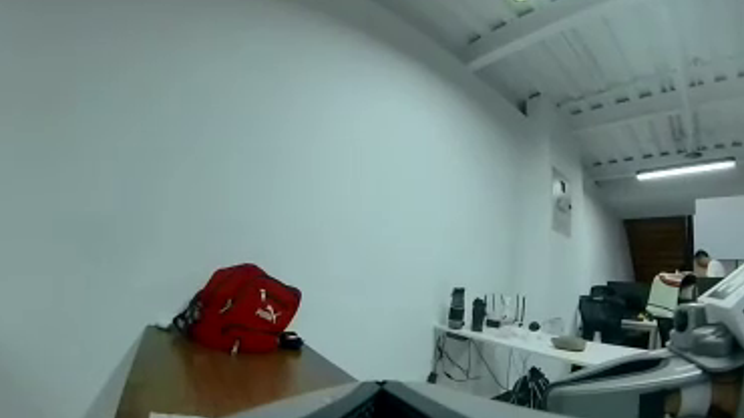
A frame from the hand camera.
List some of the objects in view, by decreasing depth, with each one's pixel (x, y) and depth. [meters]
- black office chair: [602, 316]; 2.672 m
- white desk: [594, 352]; 1.250 m
- red backpack: [240, 308]; 0.967 m

